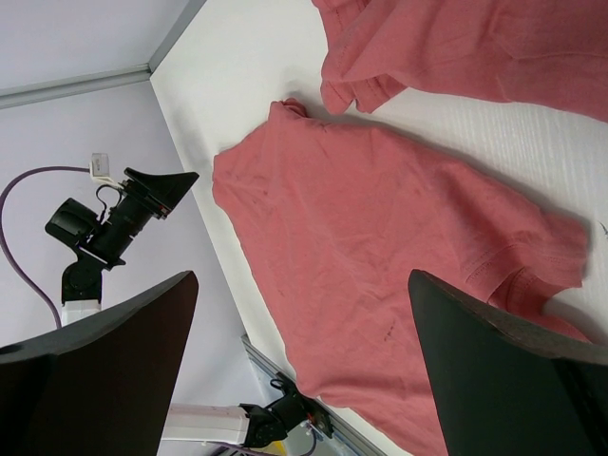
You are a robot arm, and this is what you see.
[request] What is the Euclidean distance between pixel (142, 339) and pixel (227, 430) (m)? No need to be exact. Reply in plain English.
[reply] About 0.68 m, straight-line.
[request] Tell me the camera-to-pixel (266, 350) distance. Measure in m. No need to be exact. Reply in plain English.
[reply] About 0.90 m.
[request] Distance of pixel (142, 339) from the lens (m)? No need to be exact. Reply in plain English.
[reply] About 0.10 m.
